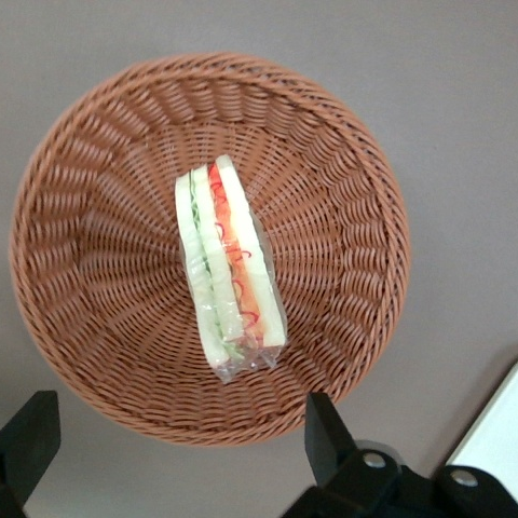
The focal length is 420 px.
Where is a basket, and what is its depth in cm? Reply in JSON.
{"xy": [99, 280], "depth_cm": 35.8}
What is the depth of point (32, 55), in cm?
33.5
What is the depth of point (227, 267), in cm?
26.1
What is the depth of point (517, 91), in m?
0.33
